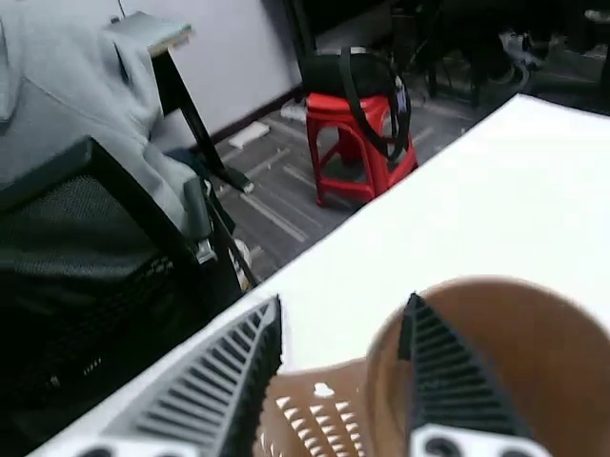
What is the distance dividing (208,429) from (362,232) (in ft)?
1.397

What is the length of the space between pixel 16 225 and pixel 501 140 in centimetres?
59.3

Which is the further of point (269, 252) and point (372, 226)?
point (269, 252)

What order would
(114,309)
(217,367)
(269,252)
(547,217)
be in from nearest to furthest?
(217,367)
(547,217)
(114,309)
(269,252)

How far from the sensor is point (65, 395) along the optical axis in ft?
2.454

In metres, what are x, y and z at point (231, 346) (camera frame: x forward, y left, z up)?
(0.104, 0.018, -0.028)

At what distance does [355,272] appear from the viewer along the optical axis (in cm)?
46.0

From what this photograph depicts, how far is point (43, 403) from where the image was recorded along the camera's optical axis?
29.12 inches

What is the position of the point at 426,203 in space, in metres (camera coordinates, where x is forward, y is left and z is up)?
(0.504, -0.141, 0.029)

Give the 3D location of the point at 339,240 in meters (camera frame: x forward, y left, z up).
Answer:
(0.498, -0.039, -0.014)

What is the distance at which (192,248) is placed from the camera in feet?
2.316

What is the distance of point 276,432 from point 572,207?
37.8 cm

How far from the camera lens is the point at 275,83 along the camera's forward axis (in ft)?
6.781

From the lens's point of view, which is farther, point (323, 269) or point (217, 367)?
point (323, 269)

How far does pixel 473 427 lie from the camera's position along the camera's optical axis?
0.263 feet

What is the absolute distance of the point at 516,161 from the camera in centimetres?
51.4

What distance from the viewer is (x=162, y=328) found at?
29.97 inches

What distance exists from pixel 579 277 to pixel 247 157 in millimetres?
1639

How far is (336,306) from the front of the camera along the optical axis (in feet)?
1.435

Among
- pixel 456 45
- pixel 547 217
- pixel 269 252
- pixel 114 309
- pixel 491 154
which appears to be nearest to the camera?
pixel 547 217

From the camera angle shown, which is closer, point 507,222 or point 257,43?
point 507,222

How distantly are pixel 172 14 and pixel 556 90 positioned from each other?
1.487 m

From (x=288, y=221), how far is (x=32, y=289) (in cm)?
100.3
